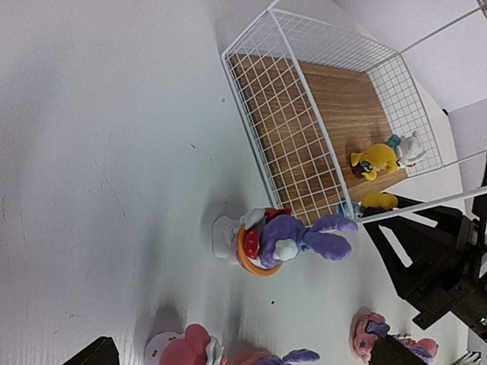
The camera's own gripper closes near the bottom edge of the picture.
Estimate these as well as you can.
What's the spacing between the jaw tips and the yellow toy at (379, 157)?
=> 28.7 centimetres
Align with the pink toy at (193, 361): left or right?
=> left
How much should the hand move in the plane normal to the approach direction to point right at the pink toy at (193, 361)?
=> left 3.1 centimetres, then down 6.4 centimetres
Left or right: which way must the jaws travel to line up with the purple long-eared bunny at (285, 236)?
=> right
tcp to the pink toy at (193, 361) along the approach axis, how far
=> 4.2 centimetres
